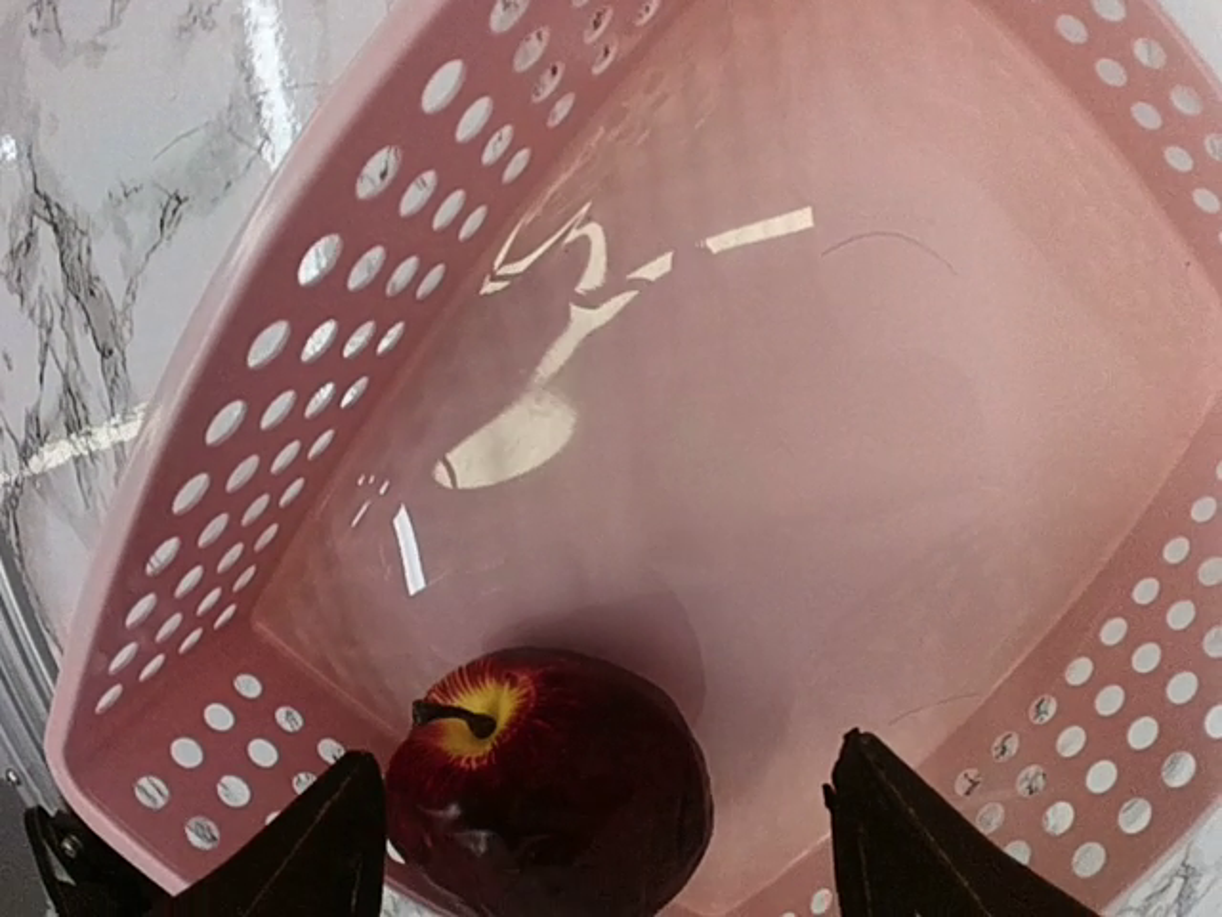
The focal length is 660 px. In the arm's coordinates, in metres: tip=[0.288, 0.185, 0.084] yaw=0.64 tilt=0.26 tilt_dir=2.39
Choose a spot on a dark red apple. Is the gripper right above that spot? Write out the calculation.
Dark red apple: pixel (548, 778)
Going straight down, the gripper lands at: (609, 678)
Offset right in the picture ≈ -0.010 m
Offset up in the picture ≈ -0.012 m
Picture right, in the arm's axes = (cos(yaw), sin(yaw)) = (cos(0.64), sin(0.64)) = (0.802, 0.597)
Picture up, in the arm's axes = (-sin(yaw), cos(yaw)) = (-0.597, 0.802)
Move = offset right · picture right + offset up · picture up = -0.010 · (0.802, 0.597) + (-0.012) · (-0.597, 0.802) = (-0.001, -0.016) m
New position = tip + move = (0.288, 0.185) + (-0.001, -0.016) = (0.287, 0.169) m
Distance to move = √((-0.001)² + (-0.016)²) = 0.016 m
Lined up (within 0.02 m)? 0.016 < 0.02, so yes
